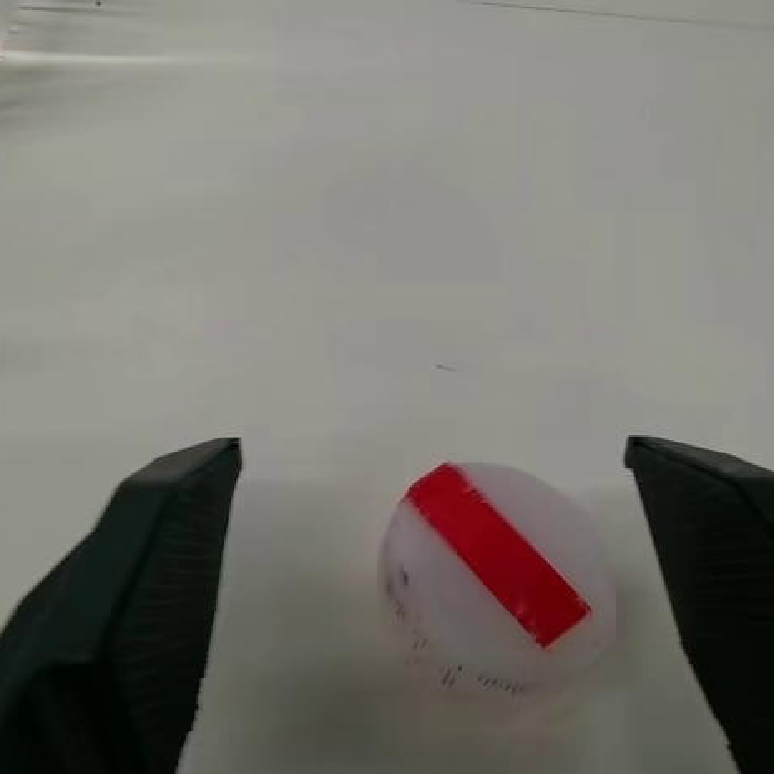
Could a parallel gripper set to 2 inches close around the cap at (499, 575)? Reply YES or NO.
YES
What's the depth of the cap at (499, 575) in this frame, in inches? Round it.
It's 4 inches away.
